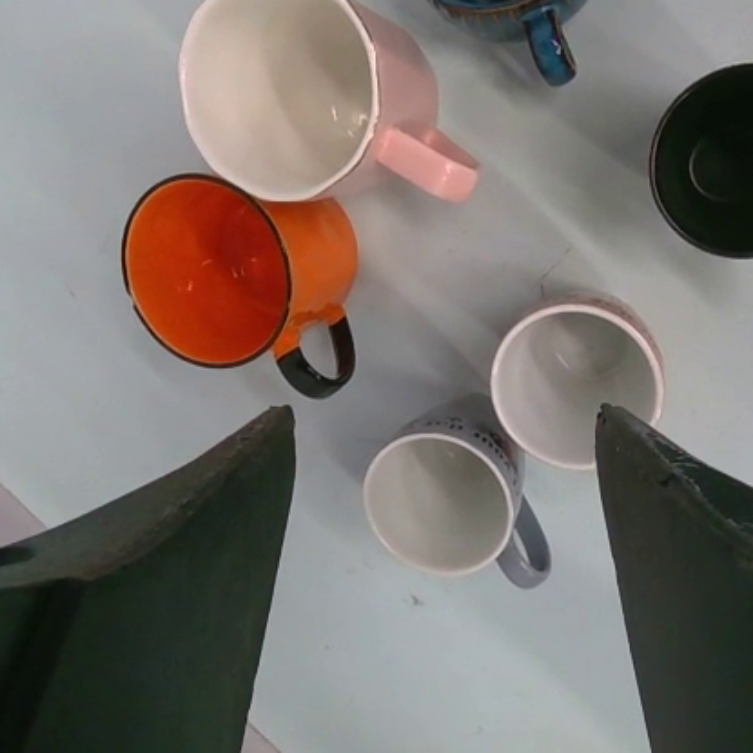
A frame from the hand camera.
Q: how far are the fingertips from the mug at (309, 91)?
roughly 26.2cm

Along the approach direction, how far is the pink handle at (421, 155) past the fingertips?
Something like 14.0cm.

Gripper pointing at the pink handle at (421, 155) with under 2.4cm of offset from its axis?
no

